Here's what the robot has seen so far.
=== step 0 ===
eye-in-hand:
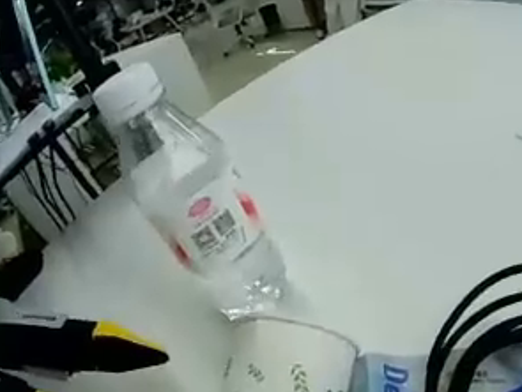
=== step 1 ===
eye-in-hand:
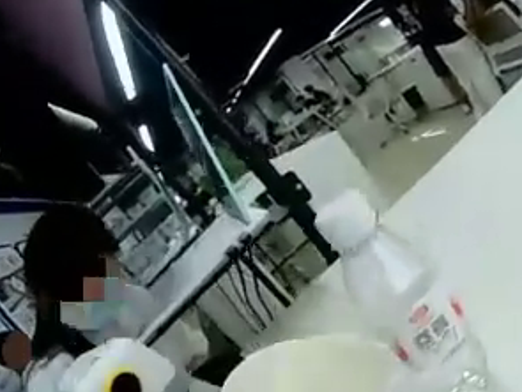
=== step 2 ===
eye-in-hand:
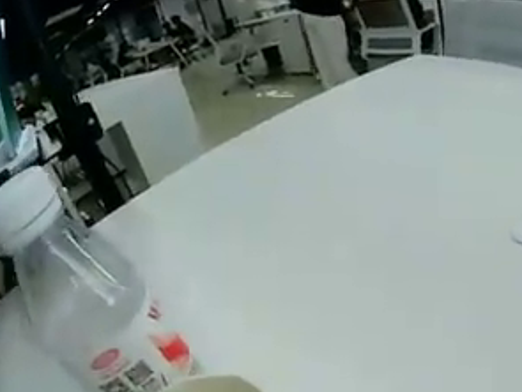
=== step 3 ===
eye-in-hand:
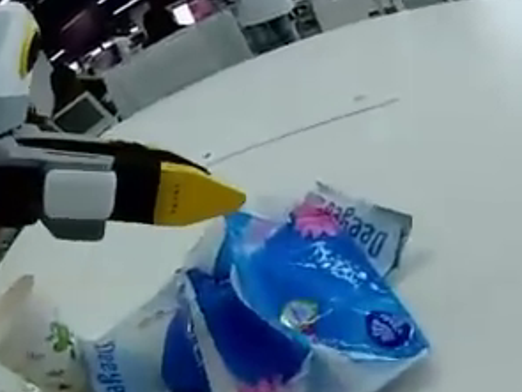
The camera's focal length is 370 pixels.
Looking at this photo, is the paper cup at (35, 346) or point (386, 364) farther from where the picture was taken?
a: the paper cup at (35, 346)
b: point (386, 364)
a
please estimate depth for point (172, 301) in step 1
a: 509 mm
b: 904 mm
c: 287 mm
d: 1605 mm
a
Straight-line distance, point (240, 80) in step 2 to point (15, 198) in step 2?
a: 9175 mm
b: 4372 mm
b
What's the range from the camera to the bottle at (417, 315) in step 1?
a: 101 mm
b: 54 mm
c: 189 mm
c
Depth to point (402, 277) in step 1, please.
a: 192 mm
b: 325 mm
a
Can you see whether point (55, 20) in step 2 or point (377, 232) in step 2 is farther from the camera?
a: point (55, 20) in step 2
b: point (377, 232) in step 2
a
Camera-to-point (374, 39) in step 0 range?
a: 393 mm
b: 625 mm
b
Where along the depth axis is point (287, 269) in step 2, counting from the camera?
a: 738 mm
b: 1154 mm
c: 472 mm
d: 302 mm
d
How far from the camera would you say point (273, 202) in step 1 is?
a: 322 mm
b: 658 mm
b
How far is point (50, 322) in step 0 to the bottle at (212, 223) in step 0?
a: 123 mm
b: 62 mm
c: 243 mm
a
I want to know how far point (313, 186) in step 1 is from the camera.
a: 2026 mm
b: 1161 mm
a
